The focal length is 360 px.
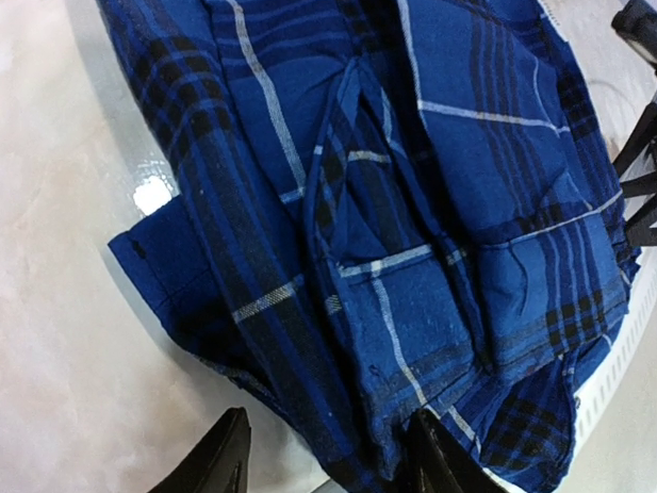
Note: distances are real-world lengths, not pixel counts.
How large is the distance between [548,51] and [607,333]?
17.8 centimetres

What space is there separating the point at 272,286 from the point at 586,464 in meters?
0.271

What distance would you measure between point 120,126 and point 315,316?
88mm

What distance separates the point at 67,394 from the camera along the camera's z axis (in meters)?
0.088

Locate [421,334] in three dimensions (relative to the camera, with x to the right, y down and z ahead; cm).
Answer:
(3.1, 2.9, 11.5)

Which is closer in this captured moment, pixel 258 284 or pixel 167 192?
pixel 258 284

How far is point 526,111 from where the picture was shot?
0.143 m

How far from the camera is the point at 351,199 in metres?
0.109

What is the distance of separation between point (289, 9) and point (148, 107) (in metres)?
0.058

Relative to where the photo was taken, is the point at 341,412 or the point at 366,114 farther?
the point at 366,114

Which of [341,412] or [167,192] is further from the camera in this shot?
[167,192]

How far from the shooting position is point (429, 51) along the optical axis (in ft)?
0.351

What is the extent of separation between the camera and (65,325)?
90 millimetres

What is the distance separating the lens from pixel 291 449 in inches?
4.48

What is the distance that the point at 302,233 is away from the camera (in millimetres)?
99

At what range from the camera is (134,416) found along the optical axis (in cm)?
9.6

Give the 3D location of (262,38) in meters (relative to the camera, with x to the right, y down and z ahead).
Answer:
(-0.022, -0.068, 0.104)

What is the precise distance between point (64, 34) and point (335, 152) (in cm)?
11.3

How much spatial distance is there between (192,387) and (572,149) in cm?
21.0

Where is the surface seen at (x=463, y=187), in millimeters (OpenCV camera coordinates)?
(44, -19, 111)

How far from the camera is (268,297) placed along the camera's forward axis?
8.5 centimetres
